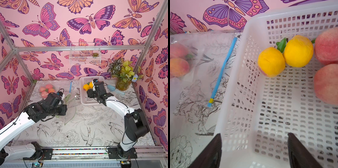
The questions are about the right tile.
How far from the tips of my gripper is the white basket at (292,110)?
The gap between the jaw tips and the white basket at (292,110) is about 17.9 centimetres.
